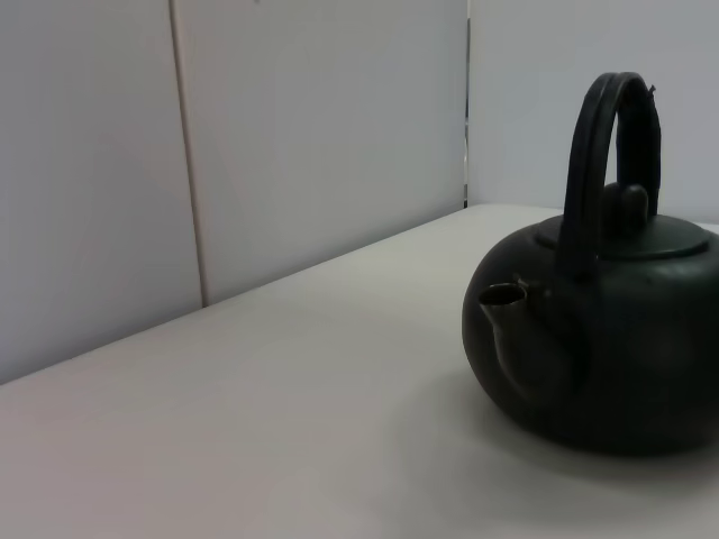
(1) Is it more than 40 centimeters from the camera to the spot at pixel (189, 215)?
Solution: yes
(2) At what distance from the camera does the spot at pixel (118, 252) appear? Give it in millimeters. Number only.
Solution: 440
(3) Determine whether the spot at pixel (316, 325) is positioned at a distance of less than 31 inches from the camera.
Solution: yes
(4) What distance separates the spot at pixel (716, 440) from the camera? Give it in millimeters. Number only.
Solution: 303
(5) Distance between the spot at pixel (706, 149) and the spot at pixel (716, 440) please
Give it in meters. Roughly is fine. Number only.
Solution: 0.45
